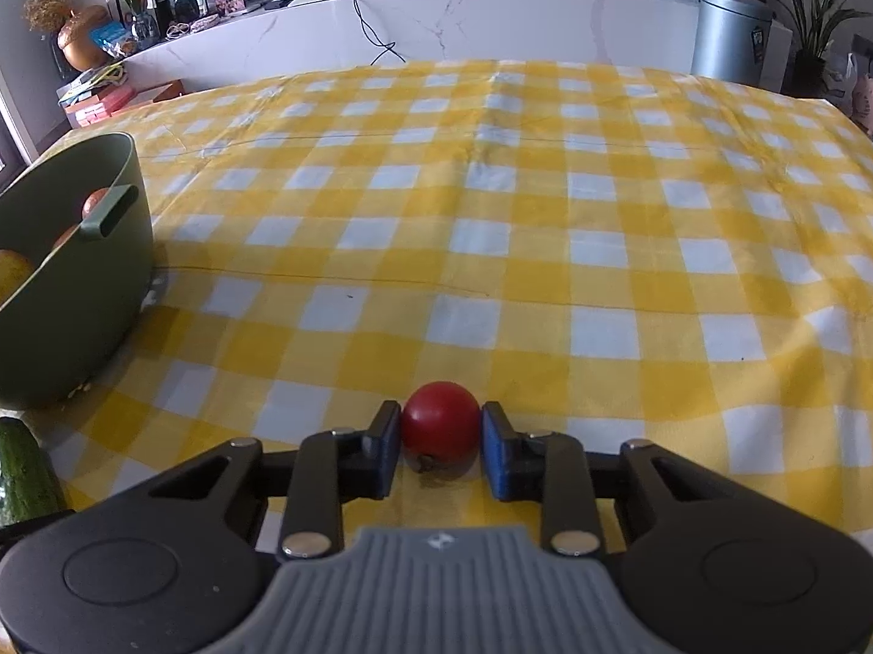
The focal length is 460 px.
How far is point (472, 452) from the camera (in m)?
0.14
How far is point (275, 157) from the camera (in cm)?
32.4
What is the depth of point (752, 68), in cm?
102.4
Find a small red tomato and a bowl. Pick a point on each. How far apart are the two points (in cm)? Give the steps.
Small red tomato: pixel (440, 417), depth ≈ 13.6 cm
Bowl: pixel (70, 315), depth ≈ 15.7 cm
Offset across the image ≈ 17.0 cm
Depth offset = 15.7 − 13.6 = 2.1 cm
Total distance = √(offset across the image² + depth offset²) = √(17.0² + 2.1²) = 17.1 cm
